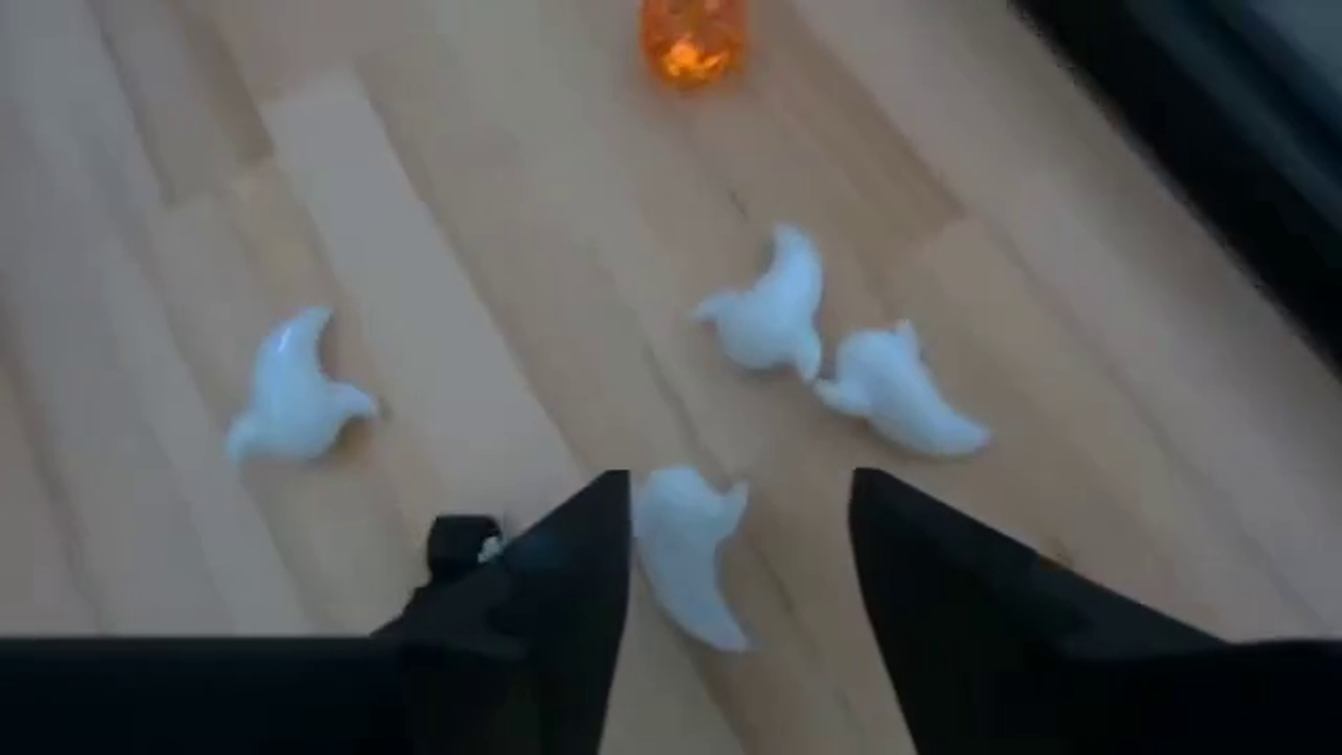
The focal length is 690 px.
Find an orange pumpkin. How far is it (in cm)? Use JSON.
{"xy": [693, 42], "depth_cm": 15.4}
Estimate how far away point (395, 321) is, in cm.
14.8
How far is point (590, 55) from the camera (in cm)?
16.5
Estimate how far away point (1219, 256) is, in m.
0.14
